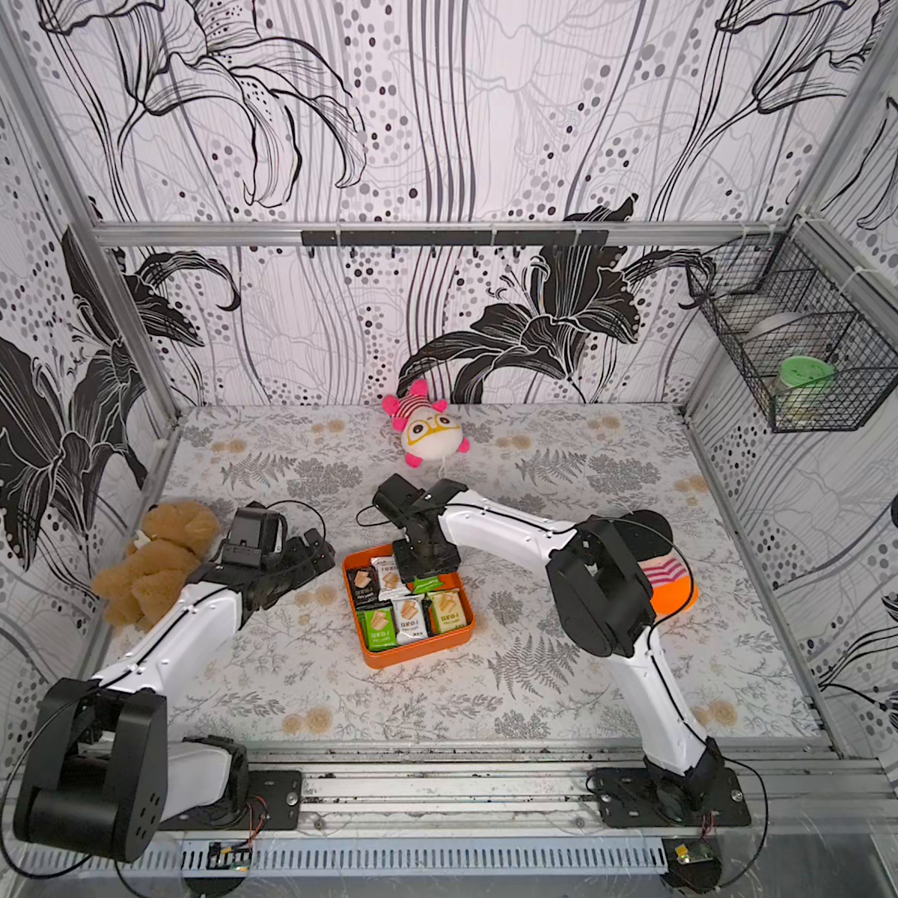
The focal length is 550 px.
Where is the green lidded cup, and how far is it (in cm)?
(804, 377), 80.3 cm
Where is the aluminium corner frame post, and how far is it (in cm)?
(111, 285), 99.5 cm
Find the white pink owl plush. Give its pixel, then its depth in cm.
(427, 432), 109.8 cm
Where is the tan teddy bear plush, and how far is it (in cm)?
(176, 533), 93.0 cm
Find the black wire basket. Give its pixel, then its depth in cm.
(817, 346), 82.6 cm
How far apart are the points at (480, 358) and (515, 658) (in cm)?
61.9
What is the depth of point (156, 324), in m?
1.089
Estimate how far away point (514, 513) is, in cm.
65.5
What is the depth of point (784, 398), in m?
0.827
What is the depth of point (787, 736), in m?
0.803
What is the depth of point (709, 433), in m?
1.222
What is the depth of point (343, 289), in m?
1.051
